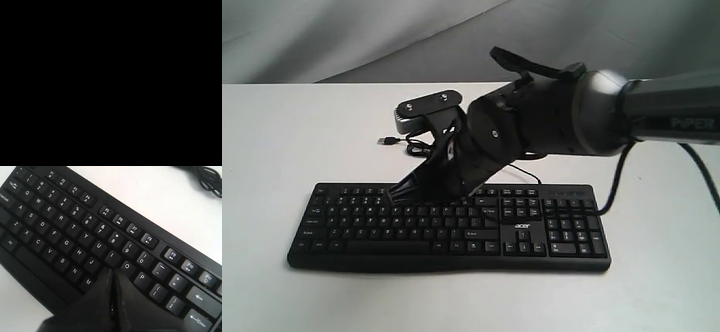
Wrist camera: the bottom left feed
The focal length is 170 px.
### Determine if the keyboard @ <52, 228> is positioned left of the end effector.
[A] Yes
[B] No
A

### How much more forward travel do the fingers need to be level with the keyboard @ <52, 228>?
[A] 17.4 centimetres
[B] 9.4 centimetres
B

